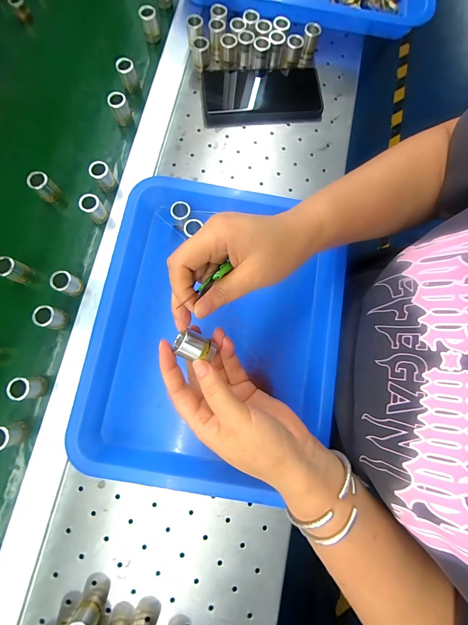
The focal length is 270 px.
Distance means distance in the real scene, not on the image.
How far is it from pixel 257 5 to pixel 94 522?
0.671 metres

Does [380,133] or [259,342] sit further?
[380,133]

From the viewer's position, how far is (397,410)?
7.98 inches

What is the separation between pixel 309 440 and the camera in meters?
0.217

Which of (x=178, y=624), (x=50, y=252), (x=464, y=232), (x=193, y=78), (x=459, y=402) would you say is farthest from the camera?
(x=193, y=78)

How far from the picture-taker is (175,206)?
313 millimetres

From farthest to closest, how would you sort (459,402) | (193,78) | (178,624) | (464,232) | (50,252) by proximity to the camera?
1. (193,78)
2. (50,252)
3. (178,624)
4. (464,232)
5. (459,402)

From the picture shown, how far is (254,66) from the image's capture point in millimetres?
380

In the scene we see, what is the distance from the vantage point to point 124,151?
1.198ft

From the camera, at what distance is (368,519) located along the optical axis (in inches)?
8.25

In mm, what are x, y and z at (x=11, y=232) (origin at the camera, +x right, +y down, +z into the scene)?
(-286, -103, 352)

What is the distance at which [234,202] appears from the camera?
1.056 feet

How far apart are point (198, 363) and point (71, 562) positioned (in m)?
0.252

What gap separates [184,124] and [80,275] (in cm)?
24.5

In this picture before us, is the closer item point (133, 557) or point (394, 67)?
point (133, 557)

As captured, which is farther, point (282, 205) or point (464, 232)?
point (282, 205)

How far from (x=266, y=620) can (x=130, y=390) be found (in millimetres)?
267

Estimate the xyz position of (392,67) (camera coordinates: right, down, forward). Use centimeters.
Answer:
(70.6, -109.1, 122.0)

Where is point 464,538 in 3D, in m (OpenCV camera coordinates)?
(0.132, 0.130, 0.157)

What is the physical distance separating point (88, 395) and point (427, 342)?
0.326 meters

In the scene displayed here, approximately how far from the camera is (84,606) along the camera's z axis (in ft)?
0.834

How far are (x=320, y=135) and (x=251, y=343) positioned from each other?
302mm

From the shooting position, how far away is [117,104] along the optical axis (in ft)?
1.142
